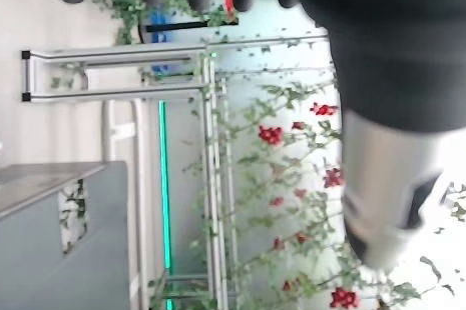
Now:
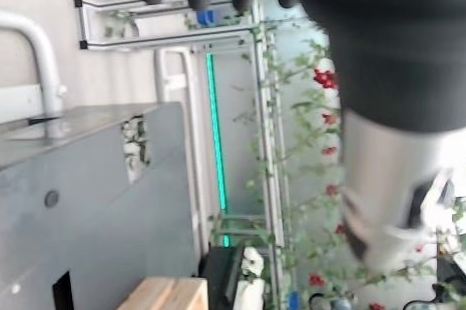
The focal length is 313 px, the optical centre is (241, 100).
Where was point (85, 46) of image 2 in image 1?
[28, 98]
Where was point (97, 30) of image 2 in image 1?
[43, 81]
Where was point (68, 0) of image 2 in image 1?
[15, 52]
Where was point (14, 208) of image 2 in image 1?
out of view
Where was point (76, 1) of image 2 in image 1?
[24, 53]
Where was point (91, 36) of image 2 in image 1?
[36, 88]
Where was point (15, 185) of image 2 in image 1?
out of view
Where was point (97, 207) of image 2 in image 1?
[27, 284]
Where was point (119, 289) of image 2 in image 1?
out of view
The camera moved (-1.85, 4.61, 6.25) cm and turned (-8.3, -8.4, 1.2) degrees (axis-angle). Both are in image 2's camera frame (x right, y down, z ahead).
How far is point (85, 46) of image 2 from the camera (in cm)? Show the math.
In image 1: (28, 98)
Lens distortion: small
Without the rotation = (28, 98) rotated by (8.3, 8.4, -1.2) degrees = (87, 58)
Parallax in y = 58 - 46 = 12 px
Pixels from centre = 58 - 100 = -42 px
Depth = (focal length · move down - pixels from centre · move ahead) / parallax = (313 · 4.61 - (-42) · 6.25) / 12 = (1442.93 - (-262.5)) / 12 = 1705.43 / 12 = 142.1 cm
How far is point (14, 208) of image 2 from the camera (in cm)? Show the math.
In image 1: out of view, so can't triangulate
Depth by eye ≈ 38.8 cm
